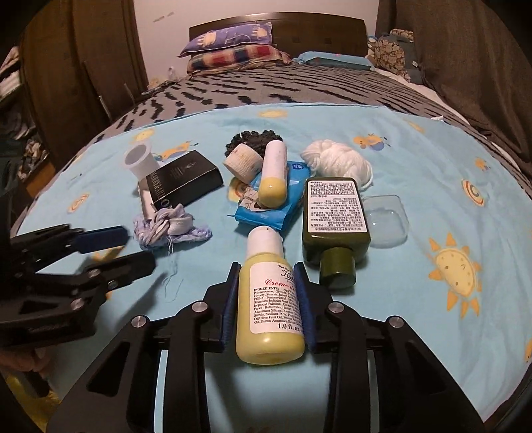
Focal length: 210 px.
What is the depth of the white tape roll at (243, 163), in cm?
18.5
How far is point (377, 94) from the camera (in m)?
0.494
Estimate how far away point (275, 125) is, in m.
0.290
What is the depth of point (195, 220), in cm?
17.0
